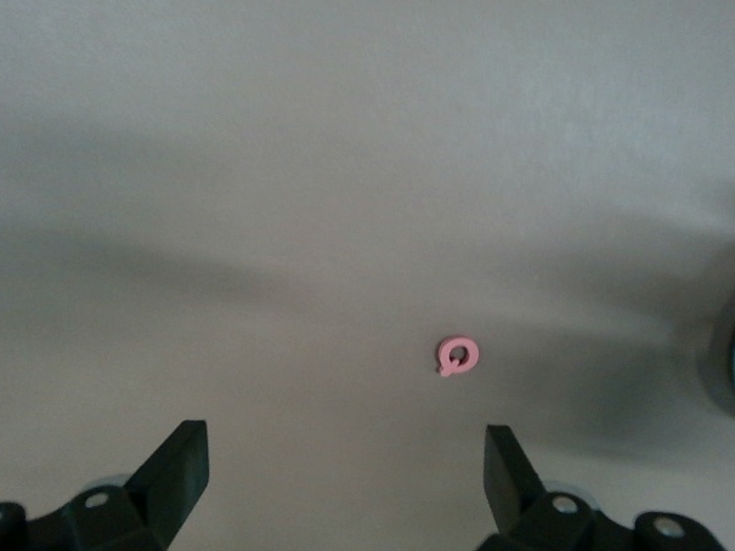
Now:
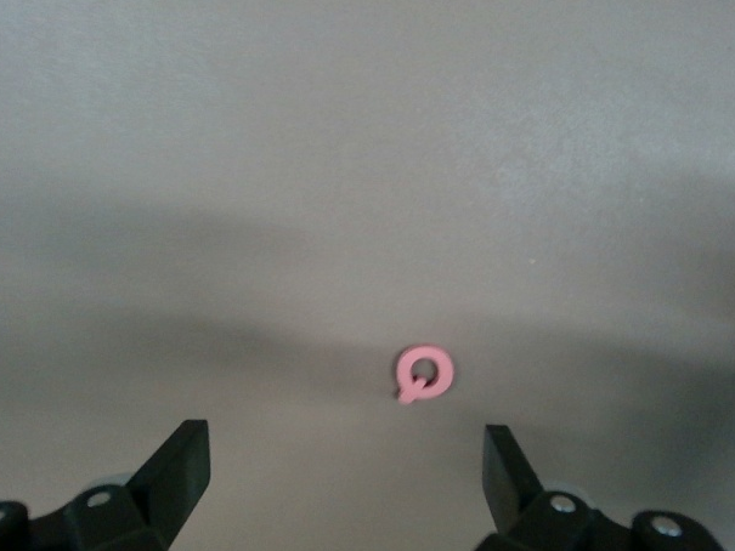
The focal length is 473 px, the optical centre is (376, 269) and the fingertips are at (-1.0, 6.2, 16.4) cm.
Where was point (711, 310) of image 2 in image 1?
[656, 310]
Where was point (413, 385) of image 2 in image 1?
[451, 363]
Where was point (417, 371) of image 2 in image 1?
[453, 354]
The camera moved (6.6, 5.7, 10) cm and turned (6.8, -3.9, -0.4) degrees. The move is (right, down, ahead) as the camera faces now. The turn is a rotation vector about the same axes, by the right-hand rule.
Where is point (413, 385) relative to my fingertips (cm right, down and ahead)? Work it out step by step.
In image 1: (451, 363)
Lens distortion: small
Corrected for the turn = (451, 363) rotated by (-6.8, 3.9, 0.4) degrees = (487, 425)
Disparity in x = 487 - 413 = 74 px
Pixels from centre = 487 - 376 = 111 px
Depth = (focal length · move right - pixels from centre · move ahead) / disparity = (473 · 6.6 - 111 · 10) / 74 = (3121.8 - 1110) / 74 = 2011.8 / 74 = 27.2 cm
Right of the camera = (x - centre x) · depth / focal length = (413 - 376) · 27.2 / 473 = 2.1 cm
Down from the camera = (y - centre y) · depth / focal length = (385 - 269) · 27.2 / 473 = 6.7 cm
Offset = (right, down, depth) - fingertips = (2.1, 6.7, 27.2) - (-1.0, 6.2, 16.4) = (3.1, 0.5, 10.8) cm
If I closed now, would that point be between the fingertips? no
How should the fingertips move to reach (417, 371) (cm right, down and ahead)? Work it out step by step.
In image 1: (453, 354)
Lens distortion: small
Corrected for the turn = (453, 354) rotated by (-6.8, 3.9, 0.4) degrees = (488, 416)
Disparity in x = 488 - 417 = 71 px
Pixels from centre = 488 - 376 = 112 px
Depth = (focal length · move right - pixels from centre · move ahead) / disparity = (473 · 6.6 - 112 · 10) / 71 = (3121.8 - 1120) / 71 = 2001.8 / 71 = 28.2 cm
Right of the camera = (x - centre x) · depth / focal length = (417 - 376) · 28.2 / 473 = 2.4 cm
Down from the camera = (y - centre y) · depth / focal length = (371 - 269) · 28.2 / 473 = 6.1 cm
Offset = (right, down, depth) - fingertips = (2.4, 6.1, 28.2) - (-1.0, 6.2, 16.4) = (3.4, -0.1, 11.8) cm
If I closed now, would that point be between the fingertips? no
